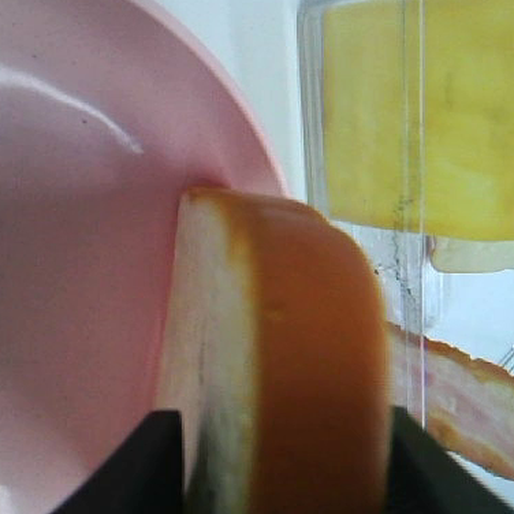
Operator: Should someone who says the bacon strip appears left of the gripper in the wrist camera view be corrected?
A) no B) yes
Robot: B
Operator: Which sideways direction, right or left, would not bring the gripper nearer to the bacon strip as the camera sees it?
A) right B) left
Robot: B
